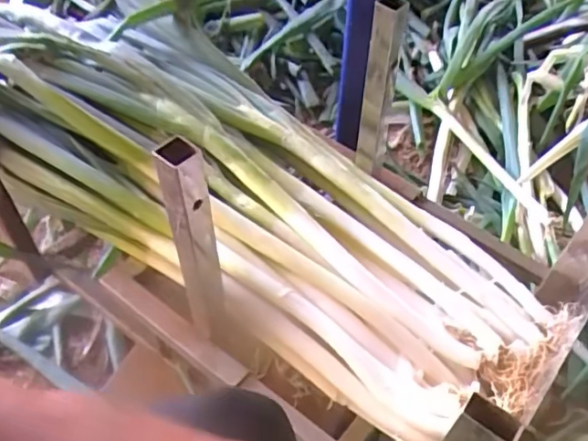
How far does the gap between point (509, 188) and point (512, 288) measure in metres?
0.566

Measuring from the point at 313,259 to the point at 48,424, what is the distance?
13.32 inches

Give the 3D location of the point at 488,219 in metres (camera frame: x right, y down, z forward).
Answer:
(0.375, -0.002, 1.103)

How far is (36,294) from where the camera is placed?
3.298ft

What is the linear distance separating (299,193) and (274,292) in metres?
0.126

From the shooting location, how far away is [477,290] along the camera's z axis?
58.4 centimetres

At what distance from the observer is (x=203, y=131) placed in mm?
643

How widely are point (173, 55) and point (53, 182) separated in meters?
0.263

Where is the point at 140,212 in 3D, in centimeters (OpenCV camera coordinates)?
(-15.9, -0.8, 62.2)

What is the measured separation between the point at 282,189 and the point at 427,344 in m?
0.220

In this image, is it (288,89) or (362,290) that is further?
(288,89)

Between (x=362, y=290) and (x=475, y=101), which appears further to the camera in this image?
(x=475, y=101)

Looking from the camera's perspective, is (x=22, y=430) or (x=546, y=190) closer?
(x=22, y=430)

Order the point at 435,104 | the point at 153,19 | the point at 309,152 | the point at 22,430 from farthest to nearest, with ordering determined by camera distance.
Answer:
the point at 435,104 → the point at 153,19 → the point at 309,152 → the point at 22,430

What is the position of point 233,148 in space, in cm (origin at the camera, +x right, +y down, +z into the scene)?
(-6.5, -7.8, 64.6)

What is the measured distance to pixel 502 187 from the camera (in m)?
1.126

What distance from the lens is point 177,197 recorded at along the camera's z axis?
17.95 inches

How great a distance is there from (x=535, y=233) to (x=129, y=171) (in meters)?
0.749

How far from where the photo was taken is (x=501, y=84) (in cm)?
124.5

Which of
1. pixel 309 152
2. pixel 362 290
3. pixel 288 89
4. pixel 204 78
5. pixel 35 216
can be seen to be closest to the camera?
pixel 362 290

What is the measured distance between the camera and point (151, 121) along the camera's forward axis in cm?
66.8

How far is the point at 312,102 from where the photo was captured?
1320mm

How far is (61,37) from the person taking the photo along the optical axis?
753mm
